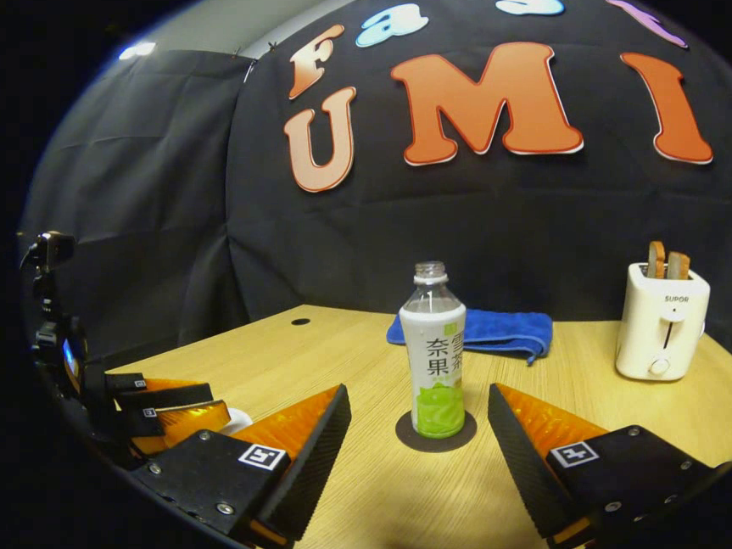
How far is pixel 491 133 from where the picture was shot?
14.57 inches

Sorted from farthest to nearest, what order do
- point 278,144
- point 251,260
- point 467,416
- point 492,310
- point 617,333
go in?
1. point 251,260
2. point 278,144
3. point 492,310
4. point 617,333
5. point 467,416

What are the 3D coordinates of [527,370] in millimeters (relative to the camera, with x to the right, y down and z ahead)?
(224, 160, 317)

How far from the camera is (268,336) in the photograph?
1.999 ft

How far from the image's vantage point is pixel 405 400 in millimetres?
313

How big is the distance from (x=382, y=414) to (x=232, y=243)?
906 millimetres

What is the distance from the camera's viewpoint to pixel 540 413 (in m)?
0.09

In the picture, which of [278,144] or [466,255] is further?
[278,144]

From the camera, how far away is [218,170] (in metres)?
0.89

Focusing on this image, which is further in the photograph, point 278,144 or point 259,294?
point 259,294

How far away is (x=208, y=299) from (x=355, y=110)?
84.5 centimetres

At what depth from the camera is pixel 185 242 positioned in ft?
2.72

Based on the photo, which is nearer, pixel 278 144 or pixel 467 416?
pixel 467 416

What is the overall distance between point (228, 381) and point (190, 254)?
659mm

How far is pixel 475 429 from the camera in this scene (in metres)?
0.23

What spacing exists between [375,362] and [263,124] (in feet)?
2.96

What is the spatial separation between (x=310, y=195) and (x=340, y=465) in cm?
65.7

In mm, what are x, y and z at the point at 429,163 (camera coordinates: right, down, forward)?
(112, -238, 462)

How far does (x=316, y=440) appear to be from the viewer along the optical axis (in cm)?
9.0

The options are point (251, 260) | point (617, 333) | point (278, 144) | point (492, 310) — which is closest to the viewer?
point (617, 333)

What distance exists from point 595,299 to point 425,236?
0.36m

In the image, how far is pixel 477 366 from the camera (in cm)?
36.4

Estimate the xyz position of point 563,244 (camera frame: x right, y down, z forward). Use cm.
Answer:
(32.6, -5.7, 36.3)
